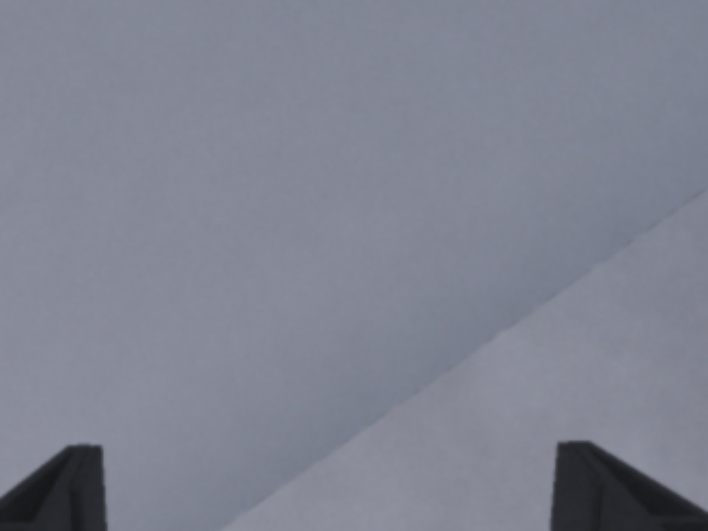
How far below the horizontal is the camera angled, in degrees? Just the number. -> 68
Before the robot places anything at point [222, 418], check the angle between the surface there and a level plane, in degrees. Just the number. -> 0
